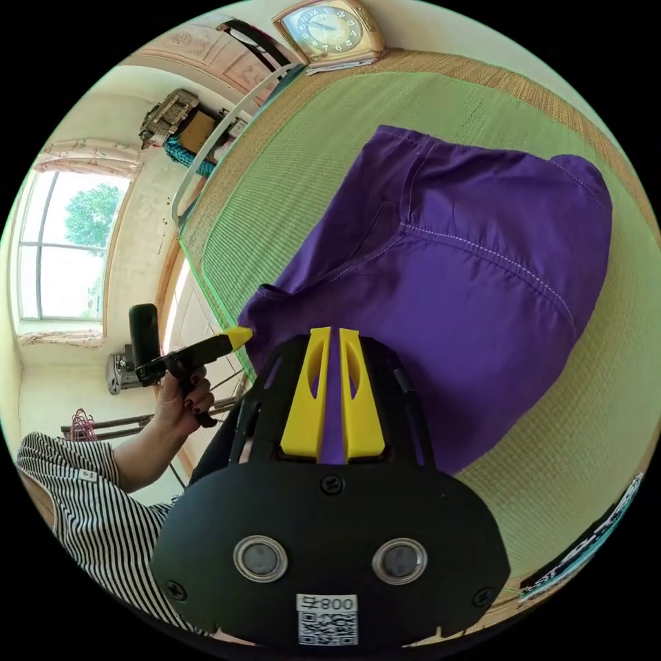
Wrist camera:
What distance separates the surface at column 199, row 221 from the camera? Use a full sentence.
The depth of the surface at column 199, row 221 is 51 centimetres.
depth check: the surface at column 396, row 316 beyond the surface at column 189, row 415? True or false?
False
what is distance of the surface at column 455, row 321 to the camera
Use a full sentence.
The distance between the camera and the surface at column 455, row 321 comes out to 15 centimetres.
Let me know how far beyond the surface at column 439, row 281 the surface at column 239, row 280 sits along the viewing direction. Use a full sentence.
From the camera, the surface at column 239, row 280 is more distant than the surface at column 439, row 281 by 18 centimetres.
